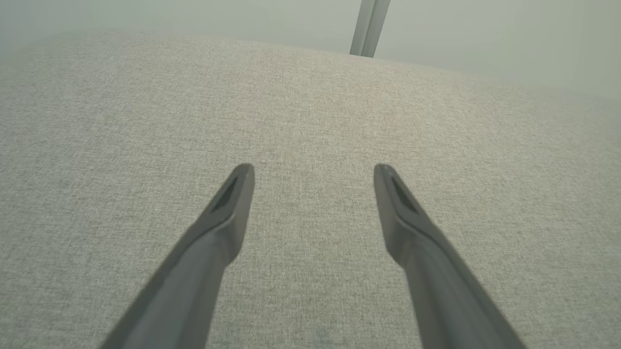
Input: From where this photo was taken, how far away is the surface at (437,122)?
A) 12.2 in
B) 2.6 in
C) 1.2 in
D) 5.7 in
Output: A)
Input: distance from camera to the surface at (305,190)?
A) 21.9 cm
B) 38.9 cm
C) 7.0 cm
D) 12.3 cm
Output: A)
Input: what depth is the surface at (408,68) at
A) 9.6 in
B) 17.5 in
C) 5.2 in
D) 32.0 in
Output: B)
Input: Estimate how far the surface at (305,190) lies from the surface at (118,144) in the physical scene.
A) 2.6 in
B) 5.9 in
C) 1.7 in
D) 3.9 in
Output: B)
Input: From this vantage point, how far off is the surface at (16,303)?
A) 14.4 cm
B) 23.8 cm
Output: A)
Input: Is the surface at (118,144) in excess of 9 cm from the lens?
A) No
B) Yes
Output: B)
